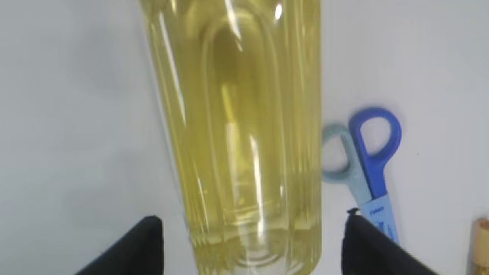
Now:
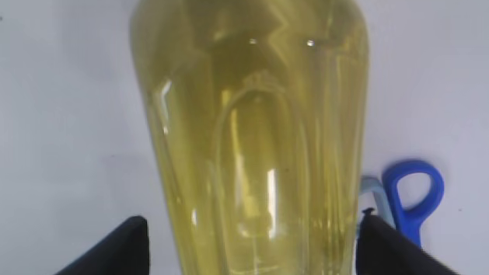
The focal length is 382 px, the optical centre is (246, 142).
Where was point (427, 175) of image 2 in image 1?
[386, 120]
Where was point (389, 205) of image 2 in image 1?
[355, 149]
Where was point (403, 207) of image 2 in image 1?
[368, 151]
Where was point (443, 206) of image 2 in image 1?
[403, 150]
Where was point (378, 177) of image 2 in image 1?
[345, 124]
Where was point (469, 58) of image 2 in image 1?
[412, 14]
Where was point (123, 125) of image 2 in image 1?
[123, 78]
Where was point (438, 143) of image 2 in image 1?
[393, 91]
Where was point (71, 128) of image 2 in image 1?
[78, 81]
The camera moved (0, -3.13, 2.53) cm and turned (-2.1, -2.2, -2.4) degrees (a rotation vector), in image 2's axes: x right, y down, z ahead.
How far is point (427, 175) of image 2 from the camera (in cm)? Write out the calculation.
Match in image 1: (386, 120)
Lens distortion: small
Corrected for the turn = (386, 120) rotated by (2.1, 2.2, 2.4) degrees = (404, 112)
Parallax in y = 112 - 175 = -63 px
Pixels from centre = 112 - 142 = -30 px
Depth = (focal length × move down - pixels from centre × move ahead) / parallax = (382 × (-3.13) - (-30) × 2.53) / (-63) = (-1195.66 - (-75.9)) / (-63) = -1119.76 / (-63) = 17.8 cm
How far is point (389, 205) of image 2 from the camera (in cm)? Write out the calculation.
Match in image 1: (355, 149)
Lens distortion: small
Corrected for the turn = (355, 149) rotated by (2.1, 2.2, 2.4) degrees = (371, 140)
Parallax in y = 140 - 205 = -65 px
Pixels from centre = 140 - 142 = -2 px
Depth = (focal length × move down - pixels from centre × move ahead) / parallax = (382 × (-3.13) - (-2) × 2.53) / (-65) = (-1195.66 - (-5.06)) / (-65) = -1190.6 / (-65) = 18.3 cm
